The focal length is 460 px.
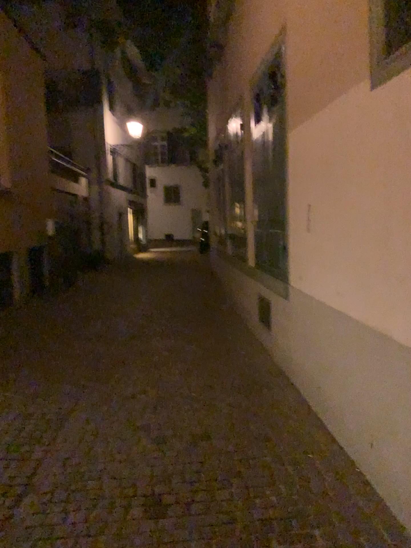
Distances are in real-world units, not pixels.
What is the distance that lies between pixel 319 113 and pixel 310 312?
4.52ft

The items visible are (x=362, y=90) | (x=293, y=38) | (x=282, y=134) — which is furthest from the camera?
(x=282, y=134)

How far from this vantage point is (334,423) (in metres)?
2.95

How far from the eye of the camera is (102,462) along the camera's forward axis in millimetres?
2871

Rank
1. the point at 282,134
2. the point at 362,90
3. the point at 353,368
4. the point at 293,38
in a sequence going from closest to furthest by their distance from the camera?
the point at 362,90
the point at 353,368
the point at 293,38
the point at 282,134

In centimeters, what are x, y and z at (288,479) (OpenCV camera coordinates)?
(48, 119, 257)

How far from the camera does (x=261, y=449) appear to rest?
9.54ft

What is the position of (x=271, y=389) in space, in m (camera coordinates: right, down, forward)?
(0.57, 1.04, 3.88)

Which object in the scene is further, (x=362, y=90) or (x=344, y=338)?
(x=344, y=338)

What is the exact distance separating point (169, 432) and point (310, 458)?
100 cm

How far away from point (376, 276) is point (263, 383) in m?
2.08

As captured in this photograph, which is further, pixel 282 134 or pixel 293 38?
pixel 282 134

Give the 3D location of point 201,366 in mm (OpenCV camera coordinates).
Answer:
(-34, 977, 4539)

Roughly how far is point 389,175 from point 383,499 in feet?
5.25

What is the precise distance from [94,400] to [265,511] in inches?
77.5

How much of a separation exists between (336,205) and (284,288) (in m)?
1.75

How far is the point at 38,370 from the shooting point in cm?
455

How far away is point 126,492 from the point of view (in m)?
2.55

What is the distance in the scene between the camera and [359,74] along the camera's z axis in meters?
2.31

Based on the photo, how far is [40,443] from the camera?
3.15 m

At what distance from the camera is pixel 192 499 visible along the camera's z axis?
2453 millimetres

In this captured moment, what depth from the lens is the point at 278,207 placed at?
4289 millimetres
